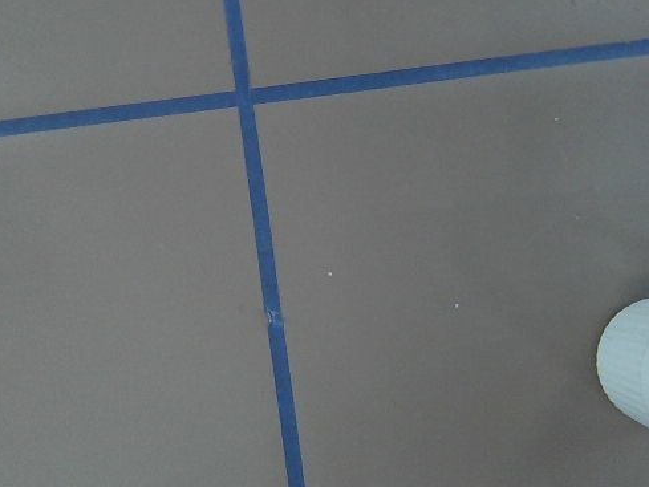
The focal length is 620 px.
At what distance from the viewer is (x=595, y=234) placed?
0.376m

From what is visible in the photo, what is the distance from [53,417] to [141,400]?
54mm

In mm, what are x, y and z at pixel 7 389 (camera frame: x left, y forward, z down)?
(191, 365, 88)

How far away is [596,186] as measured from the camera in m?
0.377

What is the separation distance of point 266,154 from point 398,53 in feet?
0.330

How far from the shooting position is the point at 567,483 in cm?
36.9

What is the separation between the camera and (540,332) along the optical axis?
0.373 m

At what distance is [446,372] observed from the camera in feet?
1.216

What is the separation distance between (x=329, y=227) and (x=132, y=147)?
12.9 cm

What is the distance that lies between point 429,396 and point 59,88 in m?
0.291

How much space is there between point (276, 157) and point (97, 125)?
4.33 inches

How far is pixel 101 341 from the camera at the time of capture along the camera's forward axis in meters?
0.367

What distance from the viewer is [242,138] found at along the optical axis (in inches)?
14.75

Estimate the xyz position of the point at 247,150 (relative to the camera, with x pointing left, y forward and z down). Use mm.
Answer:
(47, 374, -56)

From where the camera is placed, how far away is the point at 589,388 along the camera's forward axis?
0.372 metres

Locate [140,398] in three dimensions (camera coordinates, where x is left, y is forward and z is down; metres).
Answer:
(0.111, 0.366, 0.094)

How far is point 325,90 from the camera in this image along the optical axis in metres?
0.377

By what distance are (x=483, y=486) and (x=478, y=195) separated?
0.175 meters
